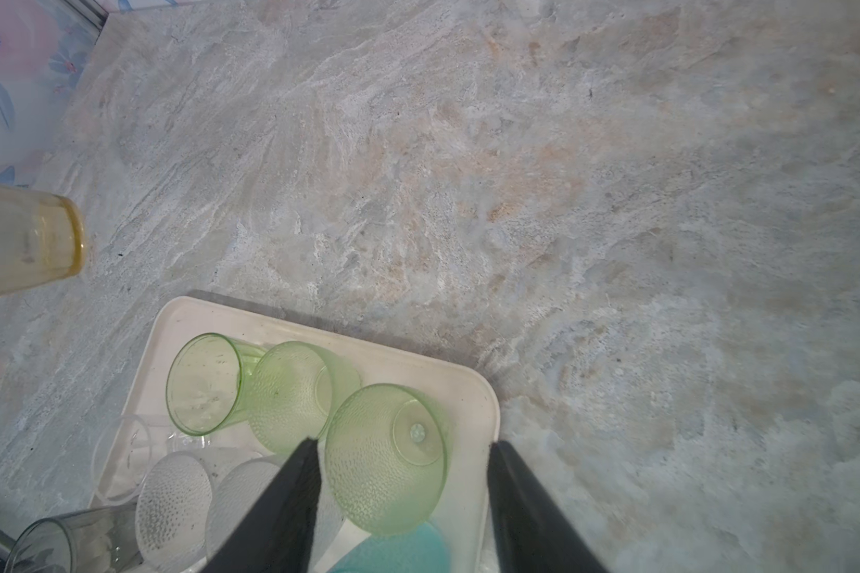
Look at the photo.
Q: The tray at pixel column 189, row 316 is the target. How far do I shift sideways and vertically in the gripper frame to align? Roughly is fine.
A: Shift 24 centimeters left and 15 centimeters down.
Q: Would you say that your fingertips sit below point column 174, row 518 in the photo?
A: No.
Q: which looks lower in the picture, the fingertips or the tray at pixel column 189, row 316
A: In the picture, the fingertips appear lower than the tray at pixel column 189, row 316.
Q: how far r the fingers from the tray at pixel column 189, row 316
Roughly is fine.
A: It's 39 centimeters.
